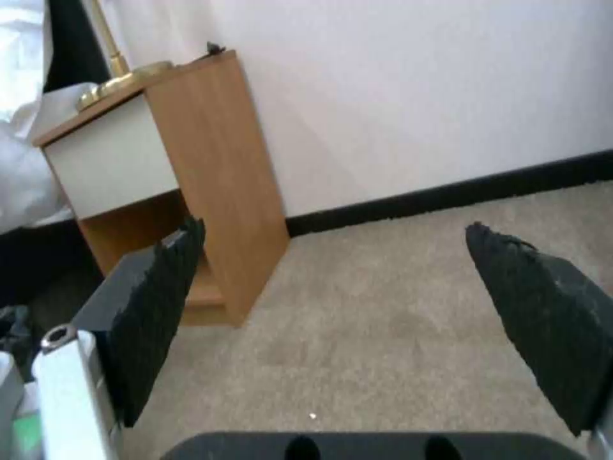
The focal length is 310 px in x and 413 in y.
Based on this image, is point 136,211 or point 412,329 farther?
point 136,211

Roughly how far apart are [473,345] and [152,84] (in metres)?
0.655

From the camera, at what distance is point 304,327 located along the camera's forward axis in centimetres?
65.0

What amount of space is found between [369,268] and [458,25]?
42.2 centimetres

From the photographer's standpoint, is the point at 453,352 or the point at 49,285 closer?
the point at 453,352

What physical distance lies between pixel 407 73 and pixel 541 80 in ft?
0.850

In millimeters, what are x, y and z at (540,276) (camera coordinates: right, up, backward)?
(65, -10, -86)

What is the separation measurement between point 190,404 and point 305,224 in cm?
49.4

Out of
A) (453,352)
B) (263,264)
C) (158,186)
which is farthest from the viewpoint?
(263,264)

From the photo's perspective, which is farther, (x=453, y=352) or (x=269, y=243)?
(x=269, y=243)

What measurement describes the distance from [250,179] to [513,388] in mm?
647

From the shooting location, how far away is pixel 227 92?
778mm

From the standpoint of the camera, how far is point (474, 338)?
19.00 inches

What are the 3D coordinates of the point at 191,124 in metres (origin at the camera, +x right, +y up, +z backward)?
(-0.247, 0.171, -0.666)

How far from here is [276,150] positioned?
2.953 feet

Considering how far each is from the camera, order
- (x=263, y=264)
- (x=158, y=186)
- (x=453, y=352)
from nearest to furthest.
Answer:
(x=453, y=352) < (x=158, y=186) < (x=263, y=264)

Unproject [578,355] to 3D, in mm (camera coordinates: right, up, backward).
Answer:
(66, -23, -75)

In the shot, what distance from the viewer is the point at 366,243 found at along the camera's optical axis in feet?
2.627

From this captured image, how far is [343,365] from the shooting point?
1.765ft

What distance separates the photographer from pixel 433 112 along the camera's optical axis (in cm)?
71.4

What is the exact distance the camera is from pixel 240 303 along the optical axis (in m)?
0.745

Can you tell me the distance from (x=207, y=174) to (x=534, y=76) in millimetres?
697

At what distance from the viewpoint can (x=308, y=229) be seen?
958 mm
